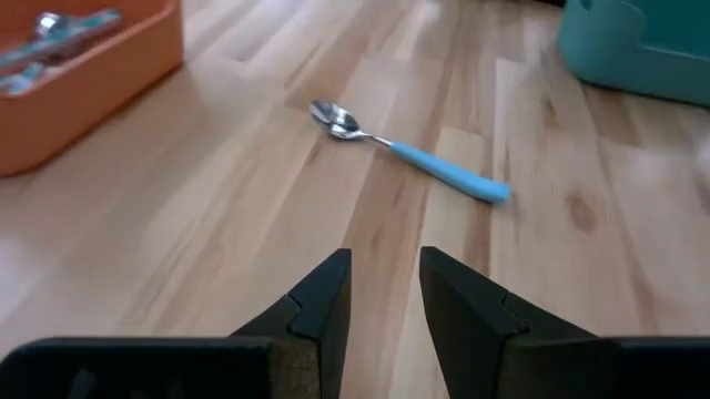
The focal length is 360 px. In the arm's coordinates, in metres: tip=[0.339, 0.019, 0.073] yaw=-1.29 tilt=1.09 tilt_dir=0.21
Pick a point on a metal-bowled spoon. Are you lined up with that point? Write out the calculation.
Metal-bowled spoon: at (489, 190)
Where the gripper would land, going straight down: (357, 359)
Offset right in the image ≈ 0.087 m
Offset up in the image ≈ 0.108 m
Image right, in the arm's axes = (cos(yaw), sin(yaw)) = (cos(-1.29), sin(-1.29)) = (0.277, -0.961)
Image up, in the arm's axes = (-sin(yaw), cos(yaw)) = (0.961, 0.277)
Move = offset right · image right + offset up · image up = 0.087 · (0.277, -0.961) + 0.108 · (0.961, 0.277) = (0.128, -0.054) m
Target = tip + move = (0.339, 0.019) + (0.128, -0.054) = (0.467, -0.035) m
Length of the move = √(0.128² + (-0.054)²) = 0.139 m
Lined up (within 0.02 m)? 0.139 ≥ 0.02, so no
